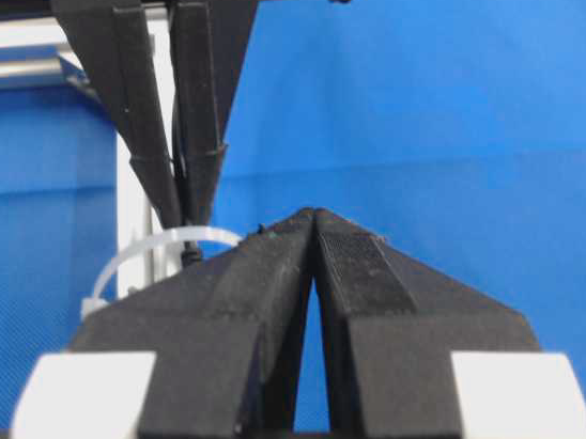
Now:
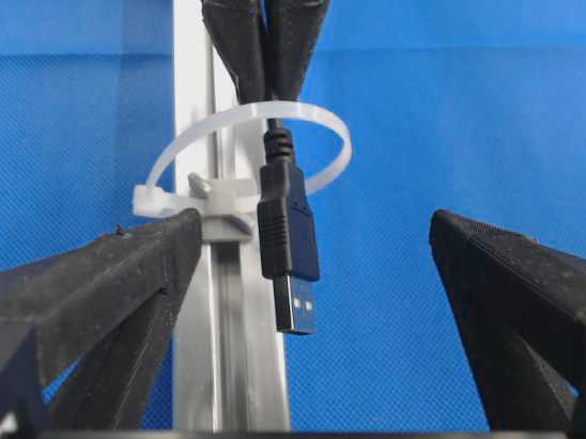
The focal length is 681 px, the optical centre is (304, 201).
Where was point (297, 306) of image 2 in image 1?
hidden
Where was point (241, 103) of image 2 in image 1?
[164, 228]
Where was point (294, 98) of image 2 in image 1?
[205, 223]
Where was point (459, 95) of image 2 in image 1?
[361, 204]
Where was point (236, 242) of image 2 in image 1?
hidden
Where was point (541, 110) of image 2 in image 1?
[431, 212]
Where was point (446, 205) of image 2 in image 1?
hidden
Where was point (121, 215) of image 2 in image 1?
[74, 323]
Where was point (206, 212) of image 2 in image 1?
hidden
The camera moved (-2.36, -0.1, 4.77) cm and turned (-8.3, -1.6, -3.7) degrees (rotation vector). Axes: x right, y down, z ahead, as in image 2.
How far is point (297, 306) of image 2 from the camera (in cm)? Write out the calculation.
Match in image 1: hidden, so can't triangulate
Depth by eye ≈ 14.7 cm
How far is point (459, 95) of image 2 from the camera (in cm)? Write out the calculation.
Match in image 1: (361, 204)
Lens distortion: small
Corrected for the turn = (361, 204) rotated by (8.3, 1.6, 3.7) degrees = (384, 109)
Parallax in x = 384 − 459 = -75 px
Pixels from centre = 384 − 304 = 80 px
Depth = (focal length × move right − pixels from centre × move ahead) / parallax = (681 × (-2.36) − 80 × 4.77) / (-75) = (-1607.16 − 381.6) / (-75) = -1988.76 / (-75) = 26.5 cm
